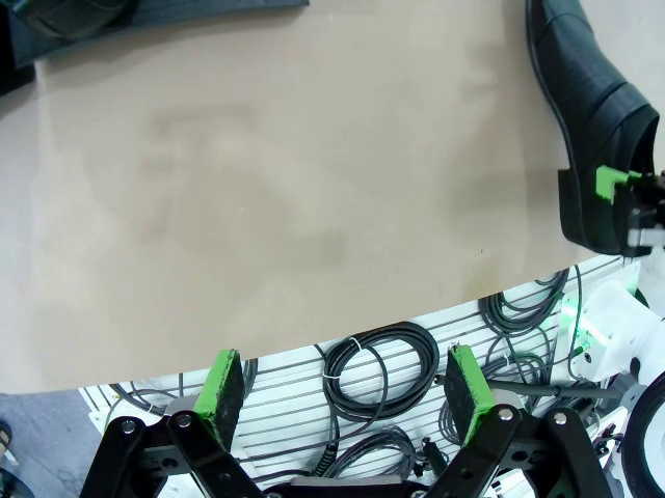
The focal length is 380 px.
I'd like to know the distance between the point at (41, 415) and the point at (631, 356). [m] Tell me briefly.
Approximately 2.173 metres.

I'd like to know the distance between the point at (326, 358) and the point at (499, 181). [m] Tell me briefly.
Approximately 0.331 metres.

I'd like to know the distance between the point at (156, 304) and the point at (275, 441). [m] Tell me briefly.
Approximately 0.378 metres.

In this image, which is closer: the point at (275, 441) or the point at (156, 304)? Tell me briefly.
The point at (156, 304) is closer to the camera.

What depth does the camera see the point at (326, 358) at, in m? Tell me briefly.
I'd estimate 0.513 metres.

How far away from the viewer does the point at (499, 181) sit, in m? Tell me briefly.
It's roughly 0.324 metres from the lens.

The point at (320, 79): less than 0.4 metres from camera? Reply YES or NO.
YES

Tell me how far into the scene the point at (41, 415) sits, measured from the camera. [m] Tell me briefly.
Close to 1.297 metres.

